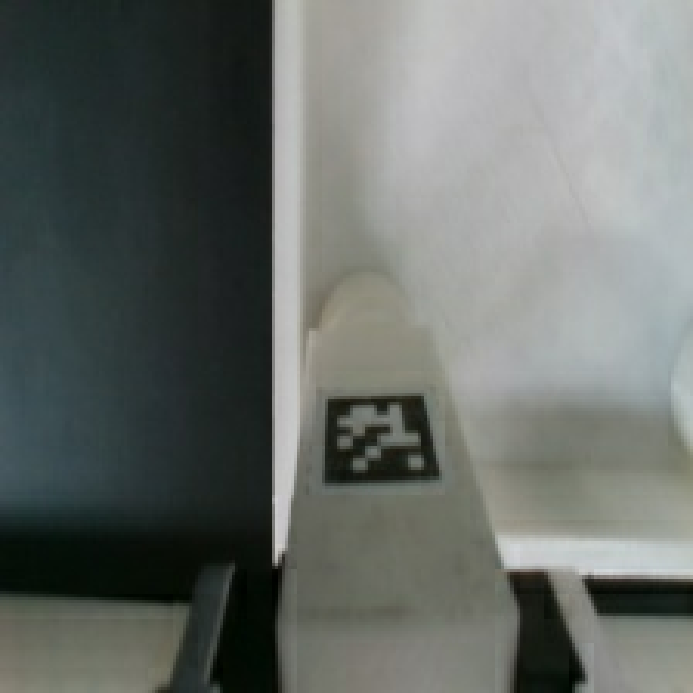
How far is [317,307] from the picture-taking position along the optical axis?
0.149m

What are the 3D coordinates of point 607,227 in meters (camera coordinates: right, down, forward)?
(0.078, -0.019, 0.149)

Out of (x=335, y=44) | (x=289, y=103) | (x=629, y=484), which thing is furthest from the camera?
(x=629, y=484)

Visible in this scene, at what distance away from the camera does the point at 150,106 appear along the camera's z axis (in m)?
0.139

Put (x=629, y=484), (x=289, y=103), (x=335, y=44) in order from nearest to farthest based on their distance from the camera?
(x=289, y=103)
(x=335, y=44)
(x=629, y=484)

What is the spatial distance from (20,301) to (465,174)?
135mm

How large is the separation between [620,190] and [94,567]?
18.0 cm

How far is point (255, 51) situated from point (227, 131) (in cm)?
1.5

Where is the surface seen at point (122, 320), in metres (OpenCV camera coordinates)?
(-0.070, -0.004, 0.149)

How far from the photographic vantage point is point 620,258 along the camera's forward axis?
15.1 centimetres

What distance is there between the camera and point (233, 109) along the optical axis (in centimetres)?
14.0

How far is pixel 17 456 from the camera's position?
6.10 inches

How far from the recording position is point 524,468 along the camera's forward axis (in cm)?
16.0

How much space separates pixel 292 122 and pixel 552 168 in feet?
0.262

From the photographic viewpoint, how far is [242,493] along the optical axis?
16.1cm

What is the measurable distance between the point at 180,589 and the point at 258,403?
4.7 centimetres

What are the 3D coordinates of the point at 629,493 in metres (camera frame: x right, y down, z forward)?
(0.088, 0.027, 0.155)

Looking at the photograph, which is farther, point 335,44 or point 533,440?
point 533,440

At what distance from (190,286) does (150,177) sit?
2.1 centimetres

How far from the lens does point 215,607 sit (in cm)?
7.8

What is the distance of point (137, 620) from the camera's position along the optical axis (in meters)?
0.164

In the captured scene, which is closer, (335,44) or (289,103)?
(289,103)

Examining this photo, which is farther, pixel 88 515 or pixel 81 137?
pixel 88 515
